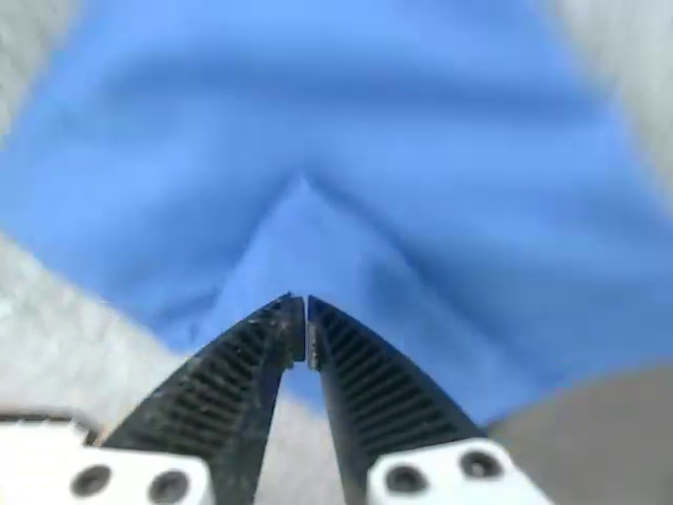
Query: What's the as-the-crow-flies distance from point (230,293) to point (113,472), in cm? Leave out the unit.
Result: 10.1
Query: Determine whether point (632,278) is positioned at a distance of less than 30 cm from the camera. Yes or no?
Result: Yes.
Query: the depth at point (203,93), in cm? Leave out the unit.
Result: 14.5
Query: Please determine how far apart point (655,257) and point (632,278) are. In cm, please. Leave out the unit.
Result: 1.0
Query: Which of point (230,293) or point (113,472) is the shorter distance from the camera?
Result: point (113,472)
